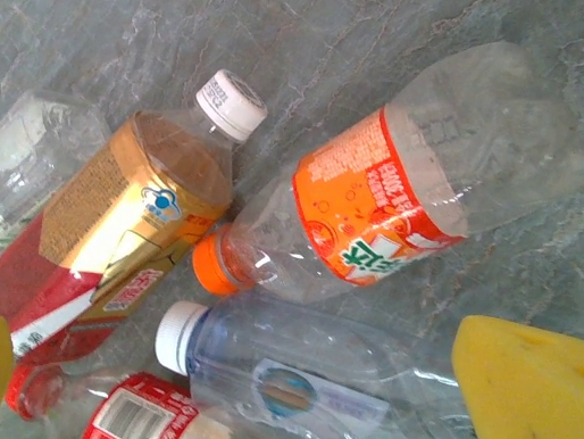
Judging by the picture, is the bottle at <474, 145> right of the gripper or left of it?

right

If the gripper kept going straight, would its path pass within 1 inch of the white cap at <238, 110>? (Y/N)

Y

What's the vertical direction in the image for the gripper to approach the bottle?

up

